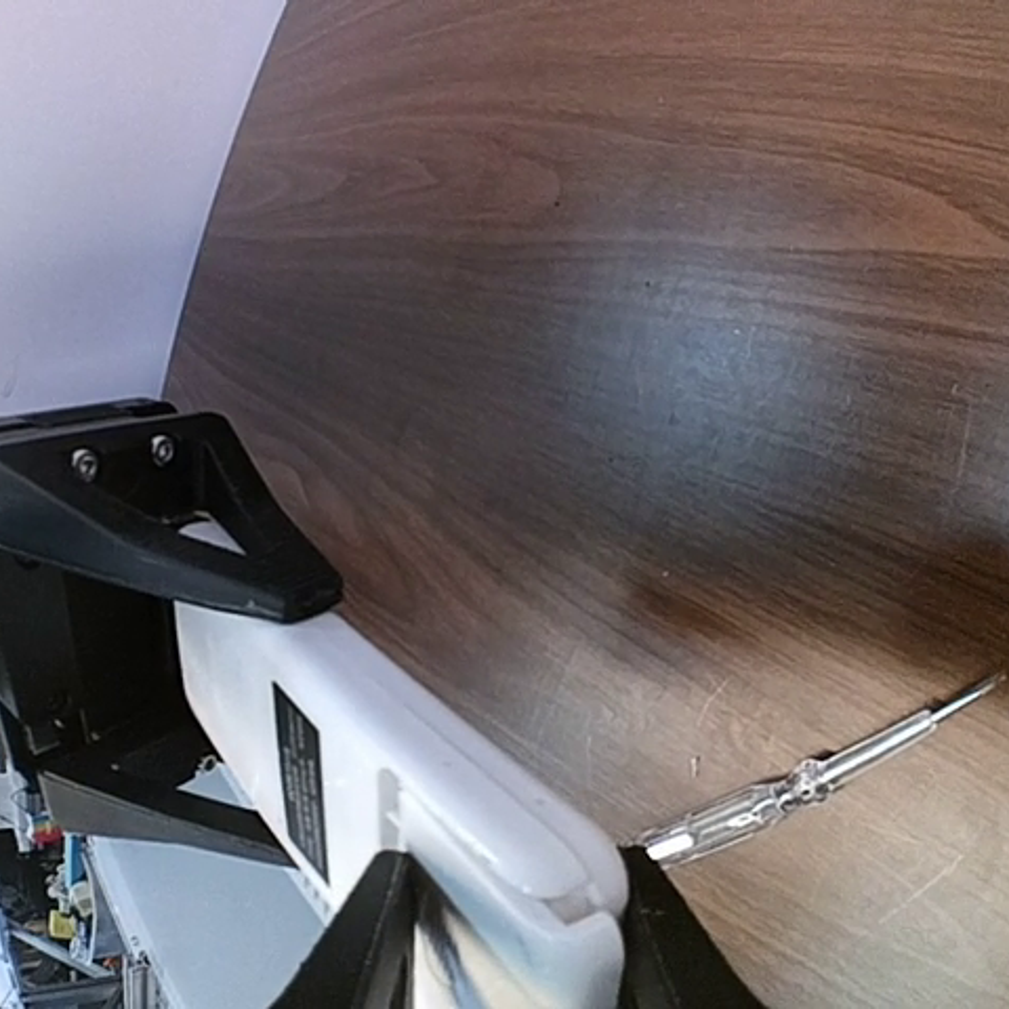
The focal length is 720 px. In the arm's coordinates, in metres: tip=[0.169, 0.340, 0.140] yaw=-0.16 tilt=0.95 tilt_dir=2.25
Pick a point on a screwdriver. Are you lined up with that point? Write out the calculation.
Screwdriver: pixel (749, 810)
Going straight down, the gripper lands at: (511, 881)
Offset right in the image ≈ -0.028 m, ignoring height (the point only appears right of the landing spot because of the viewpoint)
Offset up in the image ≈ -0.024 m, ignoring height (the point only appears above the landing spot because of the viewpoint)
Image right, in the arm's axes = (cos(yaw), sin(yaw)) = (cos(-0.16), sin(-0.16)) = (0.987, -0.159)
Image up, in the arm's axes = (-sin(yaw), cos(yaw)) = (0.159, 0.987)
Move = offset right * image right + offset up * image up = -0.028 * (0.987, -0.159) + (-0.024) * (0.159, 0.987) = (-0.031, -0.019) m
New position = tip + move = (0.169, 0.340) + (-0.031, -0.019) = (0.138, 0.321) m
Length of the move = sqrt((-0.031)^2 + (-0.019)^2) = 0.036 m
Lined up (within 0.02 m)? 0.036 >= 0.02, so no
